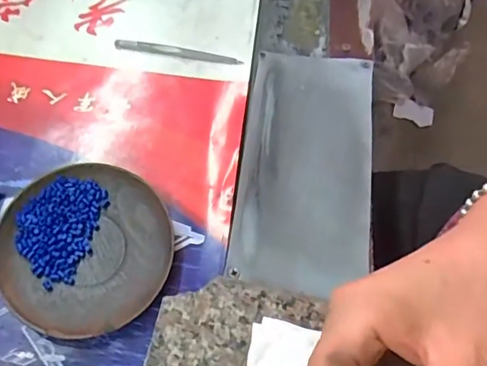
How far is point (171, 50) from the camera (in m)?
0.404
